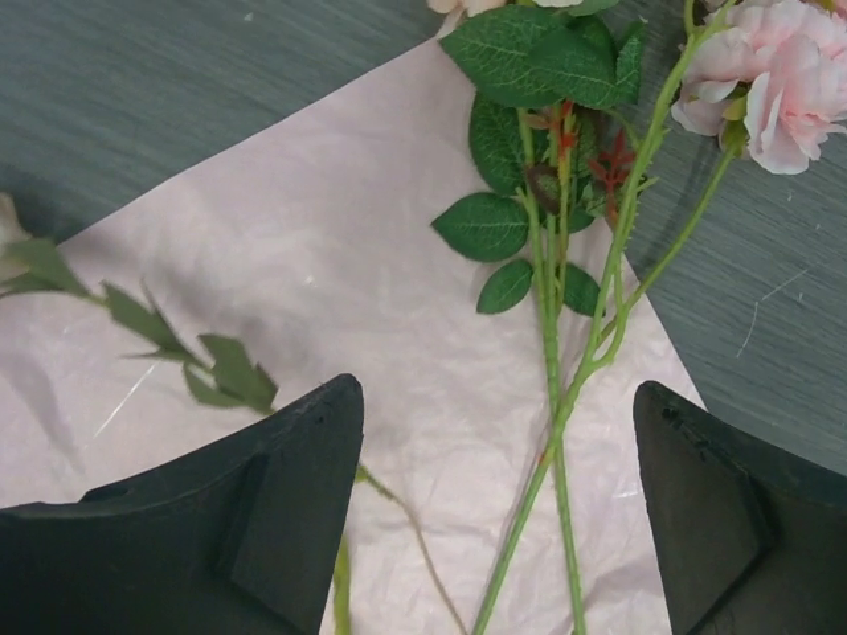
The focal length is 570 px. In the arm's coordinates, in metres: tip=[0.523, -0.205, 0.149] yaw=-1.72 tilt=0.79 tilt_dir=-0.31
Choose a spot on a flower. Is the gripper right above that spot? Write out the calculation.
Flower: at (776, 72)
Going straight down, the gripper lands at: (458, 336)
Error right in the picture ≈ 0.118 m
Error up in the picture ≈ 0.107 m
Picture right, in the arm's axes = (cos(yaw), sin(yaw)) = (cos(-1.72), sin(-1.72)) = (-0.149, -0.989)
Picture up, in the arm's axes = (-sin(yaw), cos(yaw)) = (0.989, -0.149)
Move = error right · picture right + error up · picture up = 0.118 · (-0.149, -0.989) + 0.107 · (0.989, -0.149) = (0.088, -0.133) m
New position = tip + move = (0.523, -0.205) + (0.088, -0.133) = (0.611, -0.338) m
Distance to move = √(0.088² + (-0.133)²) = 0.159 m
Lined up (within 0.02 m)? 0.159 ≥ 0.02, so no
